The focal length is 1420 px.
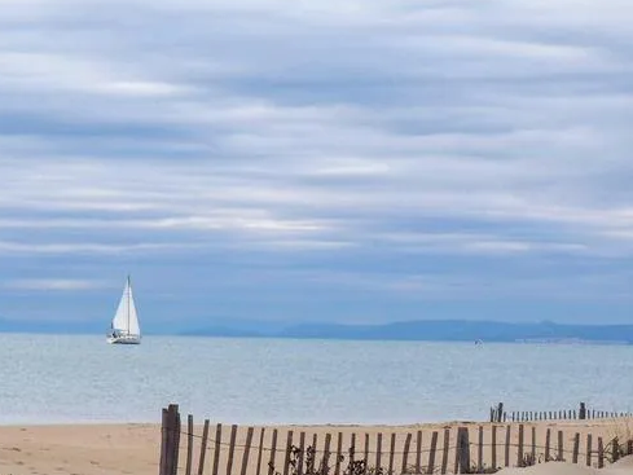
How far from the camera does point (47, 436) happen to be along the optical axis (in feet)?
116

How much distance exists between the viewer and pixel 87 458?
27.3 m

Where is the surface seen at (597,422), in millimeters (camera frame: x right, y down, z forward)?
(8619, 5693, 44287)

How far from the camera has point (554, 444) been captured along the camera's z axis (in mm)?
32368

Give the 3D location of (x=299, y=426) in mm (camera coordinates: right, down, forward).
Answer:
(-588, 6515, 48994)

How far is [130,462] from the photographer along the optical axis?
27.6 meters

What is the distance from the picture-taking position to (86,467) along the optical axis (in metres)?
25.5

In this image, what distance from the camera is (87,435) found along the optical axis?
37998mm

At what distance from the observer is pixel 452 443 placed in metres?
31.8

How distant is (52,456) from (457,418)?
43375 millimetres

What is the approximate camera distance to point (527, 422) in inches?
1766

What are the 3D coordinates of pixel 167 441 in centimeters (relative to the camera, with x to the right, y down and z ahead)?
(-167, 229, 1582)

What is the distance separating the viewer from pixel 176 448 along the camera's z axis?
16051 mm

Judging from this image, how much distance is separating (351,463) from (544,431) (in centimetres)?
2410
